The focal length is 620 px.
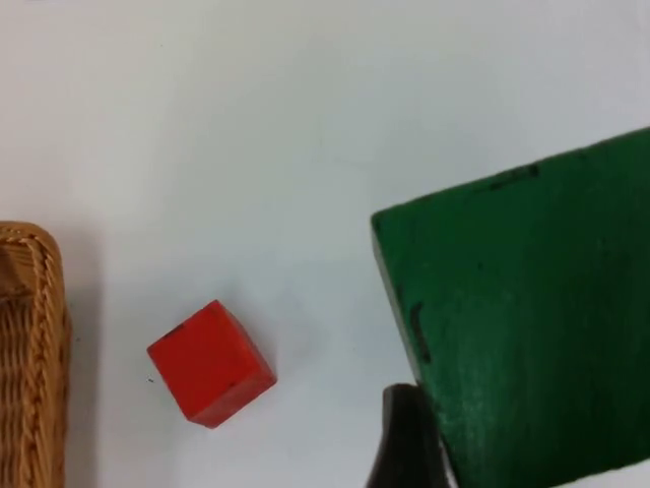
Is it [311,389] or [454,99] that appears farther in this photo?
[454,99]

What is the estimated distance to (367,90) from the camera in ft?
1.488

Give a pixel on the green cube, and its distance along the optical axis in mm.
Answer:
(528, 304), 96 mm

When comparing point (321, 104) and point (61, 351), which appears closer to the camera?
point (61, 351)

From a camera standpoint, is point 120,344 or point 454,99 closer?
point 120,344

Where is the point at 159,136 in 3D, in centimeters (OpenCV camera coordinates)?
(-12.2, -9.3, 46.5)

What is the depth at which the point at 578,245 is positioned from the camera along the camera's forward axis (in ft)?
0.319

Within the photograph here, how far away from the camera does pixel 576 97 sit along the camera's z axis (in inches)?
16.87

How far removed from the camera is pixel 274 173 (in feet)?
1.445

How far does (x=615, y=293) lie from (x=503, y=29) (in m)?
0.407

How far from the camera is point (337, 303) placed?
1.316 feet

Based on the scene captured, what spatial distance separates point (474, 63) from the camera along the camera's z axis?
44.9cm

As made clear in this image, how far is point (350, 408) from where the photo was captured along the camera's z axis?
37.7cm

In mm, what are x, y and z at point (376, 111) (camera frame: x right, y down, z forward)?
(38, -108, 447)

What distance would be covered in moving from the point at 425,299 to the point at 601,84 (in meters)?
0.396

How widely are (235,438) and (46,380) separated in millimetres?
114

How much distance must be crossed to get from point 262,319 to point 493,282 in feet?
1.039

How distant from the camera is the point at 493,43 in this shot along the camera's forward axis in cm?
45.3
